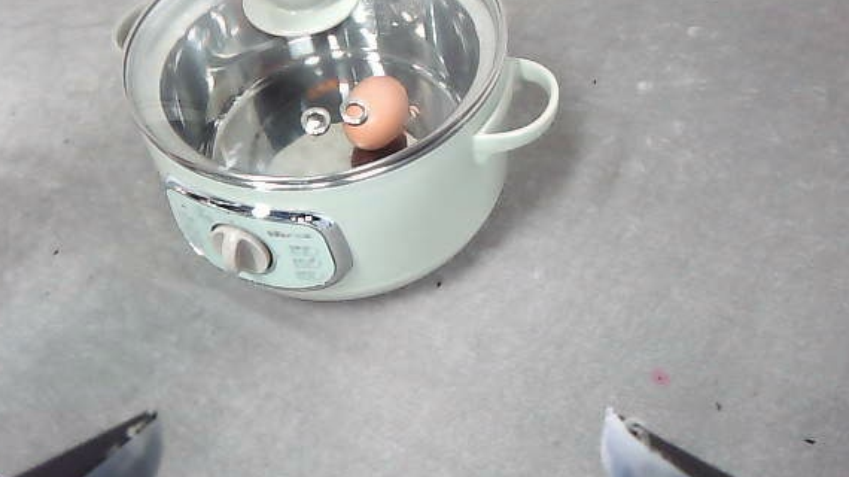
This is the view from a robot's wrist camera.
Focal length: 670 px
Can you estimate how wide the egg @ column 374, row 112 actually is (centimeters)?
4.7 centimeters

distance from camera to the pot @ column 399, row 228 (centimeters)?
40.2 centimeters

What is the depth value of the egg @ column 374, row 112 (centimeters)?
42.7 centimeters

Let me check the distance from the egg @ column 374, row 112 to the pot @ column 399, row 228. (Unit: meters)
0.082 meters

